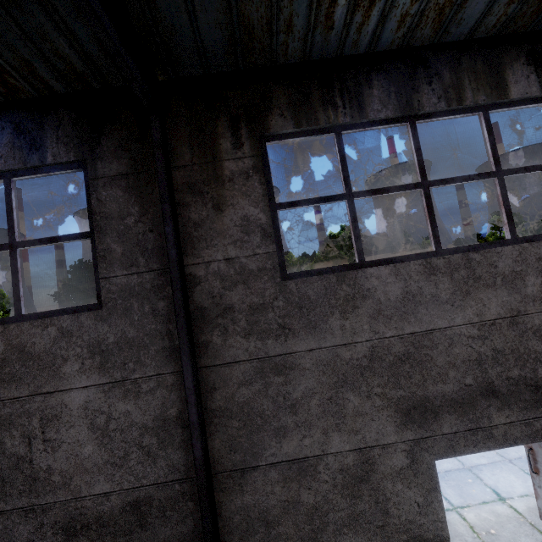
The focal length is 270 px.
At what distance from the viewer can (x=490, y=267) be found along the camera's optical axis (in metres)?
3.73

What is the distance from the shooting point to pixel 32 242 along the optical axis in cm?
371

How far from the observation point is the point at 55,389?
351cm

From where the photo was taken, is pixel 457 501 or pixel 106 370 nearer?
pixel 106 370

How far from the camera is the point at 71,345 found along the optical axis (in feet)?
11.7

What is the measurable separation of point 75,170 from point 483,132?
5937 millimetres

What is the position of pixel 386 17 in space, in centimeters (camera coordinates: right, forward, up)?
(150, 351, 328)

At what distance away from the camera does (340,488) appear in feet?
11.4

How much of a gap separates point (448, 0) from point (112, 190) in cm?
500

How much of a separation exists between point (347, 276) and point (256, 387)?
75.2 inches

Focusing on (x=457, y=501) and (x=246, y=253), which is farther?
(x=457, y=501)

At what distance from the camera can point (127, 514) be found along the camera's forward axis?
11.2 ft

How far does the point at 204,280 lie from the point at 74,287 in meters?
22.2

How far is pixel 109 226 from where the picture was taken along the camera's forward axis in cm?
369

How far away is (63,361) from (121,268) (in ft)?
4.58

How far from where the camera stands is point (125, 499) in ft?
11.2

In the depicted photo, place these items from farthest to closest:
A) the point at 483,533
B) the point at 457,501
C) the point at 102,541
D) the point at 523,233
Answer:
the point at 523,233 → the point at 457,501 → the point at 483,533 → the point at 102,541

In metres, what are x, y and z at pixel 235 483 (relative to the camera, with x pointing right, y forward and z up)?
(-0.45, 3.45, -2.71)

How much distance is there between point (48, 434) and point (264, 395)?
2795 mm

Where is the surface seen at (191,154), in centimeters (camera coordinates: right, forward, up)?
(-111, 379, 163)

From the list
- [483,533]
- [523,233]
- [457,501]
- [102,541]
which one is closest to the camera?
[102,541]

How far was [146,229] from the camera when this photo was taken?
12.1 ft

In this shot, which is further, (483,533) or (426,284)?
(483,533)
